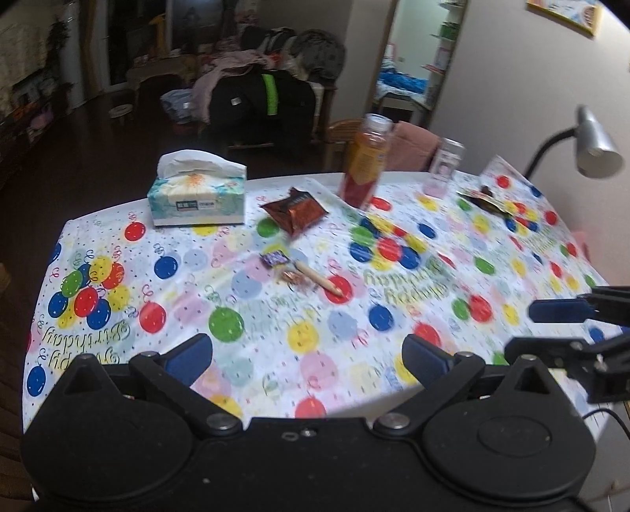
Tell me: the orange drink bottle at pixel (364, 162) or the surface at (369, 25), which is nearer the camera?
The orange drink bottle at pixel (364, 162)
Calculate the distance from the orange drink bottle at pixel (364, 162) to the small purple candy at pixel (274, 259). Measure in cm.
22.8 centimetres
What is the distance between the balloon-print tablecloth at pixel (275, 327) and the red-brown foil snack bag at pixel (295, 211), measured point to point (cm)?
18.7 centimetres
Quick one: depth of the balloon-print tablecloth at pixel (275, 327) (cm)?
37.0 centimetres
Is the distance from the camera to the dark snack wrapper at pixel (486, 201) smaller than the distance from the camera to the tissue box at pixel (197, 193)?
No
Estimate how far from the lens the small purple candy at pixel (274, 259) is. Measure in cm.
43.4 centimetres
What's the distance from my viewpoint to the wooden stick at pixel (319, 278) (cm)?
42.5 centimetres
